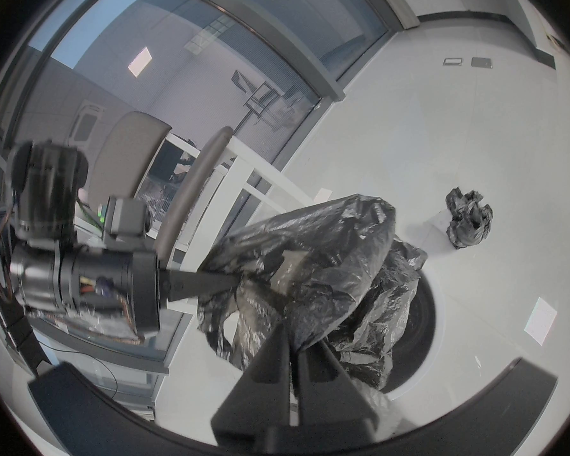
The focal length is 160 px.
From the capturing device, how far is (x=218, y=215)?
30.0 centimetres

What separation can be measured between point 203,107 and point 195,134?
0.542 feet

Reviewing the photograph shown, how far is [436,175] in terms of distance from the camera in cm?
35.2

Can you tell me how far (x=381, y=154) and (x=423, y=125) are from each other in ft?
0.67

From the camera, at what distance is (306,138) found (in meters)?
1.01

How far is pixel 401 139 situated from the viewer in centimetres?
48.5

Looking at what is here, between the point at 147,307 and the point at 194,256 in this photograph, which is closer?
the point at 147,307

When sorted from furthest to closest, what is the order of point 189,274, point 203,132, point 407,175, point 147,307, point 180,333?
point 180,333
point 203,132
point 407,175
point 189,274
point 147,307

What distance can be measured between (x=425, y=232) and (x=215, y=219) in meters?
0.48

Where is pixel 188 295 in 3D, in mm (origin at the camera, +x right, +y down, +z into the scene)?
(-82, 56, 122)

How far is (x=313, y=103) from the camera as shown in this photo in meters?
1.03

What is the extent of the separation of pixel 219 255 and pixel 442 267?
439 mm

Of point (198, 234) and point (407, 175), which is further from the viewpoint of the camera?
point (407, 175)

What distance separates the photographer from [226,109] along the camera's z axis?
2.753ft

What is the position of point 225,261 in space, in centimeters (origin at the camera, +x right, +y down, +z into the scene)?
(-6.0, 3.3, 15.8)

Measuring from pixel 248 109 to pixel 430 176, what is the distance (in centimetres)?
101.7

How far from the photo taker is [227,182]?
0.30 metres

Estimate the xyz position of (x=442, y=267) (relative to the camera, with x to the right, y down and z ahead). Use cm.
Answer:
(35.3, 8.6, 27.3)

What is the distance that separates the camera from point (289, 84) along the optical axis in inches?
35.69

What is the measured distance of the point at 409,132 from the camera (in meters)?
0.47

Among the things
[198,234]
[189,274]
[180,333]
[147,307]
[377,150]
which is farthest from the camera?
[180,333]

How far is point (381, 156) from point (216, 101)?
938mm

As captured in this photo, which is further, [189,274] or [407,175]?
[407,175]
